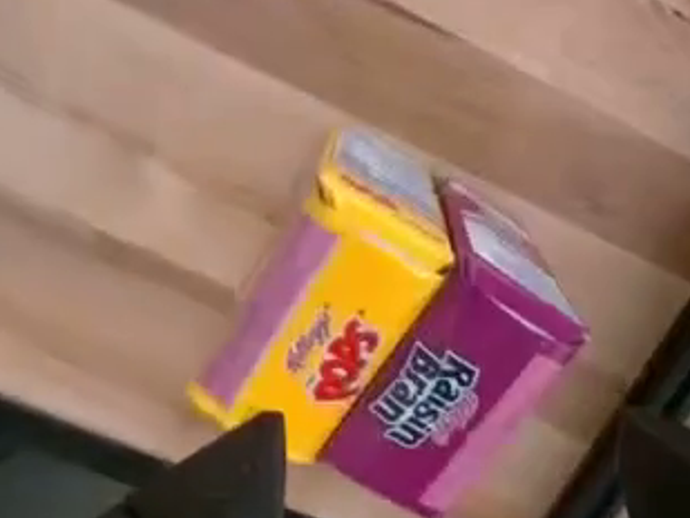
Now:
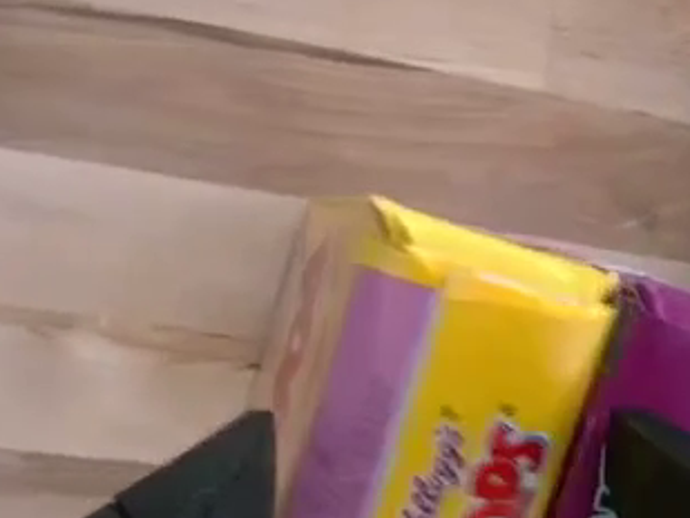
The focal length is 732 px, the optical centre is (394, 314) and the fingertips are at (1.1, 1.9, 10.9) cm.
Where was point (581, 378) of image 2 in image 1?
[414, 309]
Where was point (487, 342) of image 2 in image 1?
[360, 274]
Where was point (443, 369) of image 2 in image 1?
[330, 280]
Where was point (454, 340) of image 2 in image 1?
[340, 267]
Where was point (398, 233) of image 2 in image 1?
[327, 198]
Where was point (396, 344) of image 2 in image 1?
[309, 258]
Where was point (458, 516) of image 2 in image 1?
[318, 361]
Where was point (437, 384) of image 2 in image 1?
[325, 287]
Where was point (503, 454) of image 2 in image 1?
[352, 336]
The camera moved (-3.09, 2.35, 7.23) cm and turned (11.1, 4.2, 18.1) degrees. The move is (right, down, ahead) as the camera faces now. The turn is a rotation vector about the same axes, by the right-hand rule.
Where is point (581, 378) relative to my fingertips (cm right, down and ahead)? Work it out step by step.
In image 1: (414, 309)
Lens distortion: small
Corrected for the turn = (414, 309) rotated by (-11.1, -4.2, -18.1) degrees = (381, 453)
Disparity in x = 381 - 581 = -200 px
Pixels from centre = 381 - 394 = -13 px
Depth = (focal length * move right - pixels from centre * move ahead) / disparity = (732 * (-3.09) - (-13) * 7.23) / (-200) = (-2261.88 - (-93.99)) / (-200) = -2167.89 / (-200) = 10.8 cm
Right of the camera = (x - centre x) * depth / focal length = (581 - 394) * 10.8 / 732 = 2.8 cm
Down from the camera = (y - centre y) * depth / focal length = (378 - 314) * 10.8 / 732 = 0.9 cm
From the fingertips = (right, down, depth) - fingertips = (2.8, 0.9, 10.8) - (1.1, 1.9, 10.9) = (1.7, -1.0, -0.1) cm
Between the fingers? yes
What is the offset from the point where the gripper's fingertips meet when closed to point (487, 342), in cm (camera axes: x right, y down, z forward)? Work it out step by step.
In image 1: (360, 274)
Lens distortion: small
Corrected for the turn = (360, 274) rotated by (-11.1, -4.2, -18.1) degrees = (318, 436)
Disparity in x = 318 - 487 = -169 px
Pixels from centre = 318 - 394 = -76 px
Depth = (focal length * move right - pixels from centre * move ahead) / disparity = (732 * (-3.09) - (-76) * 7.23) / (-169) = (-2261.88 - (-549.48)) / (-169) = -1712.4 / (-169) = 10.1 cm
Right of the camera = (x - centre x) * depth / focal length = (487 - 394) * 10.1 / 732 = 1.3 cm
Down from the camera = (y - centre y) * depth / focal length = (342 - 314) * 10.1 / 732 = 0.4 cm
From the fingertips = (right, down, depth) - fingertips = (1.3, 0.4, 10.1) - (1.1, 1.9, 10.9) = (0.2, -1.5, -0.8) cm
Between the fingers? maybe
